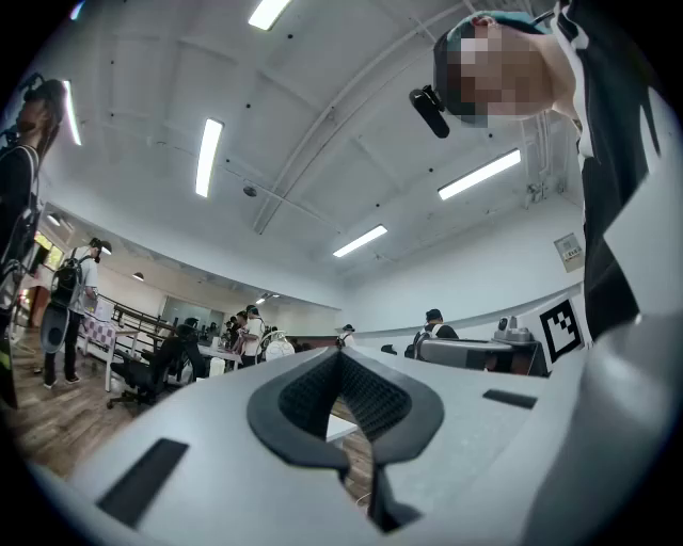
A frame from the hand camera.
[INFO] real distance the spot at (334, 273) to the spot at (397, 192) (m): 2.87
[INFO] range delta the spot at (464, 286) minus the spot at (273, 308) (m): -3.96
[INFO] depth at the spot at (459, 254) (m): 2.82
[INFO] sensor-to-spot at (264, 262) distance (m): 3.43
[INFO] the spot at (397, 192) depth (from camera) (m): 2.55
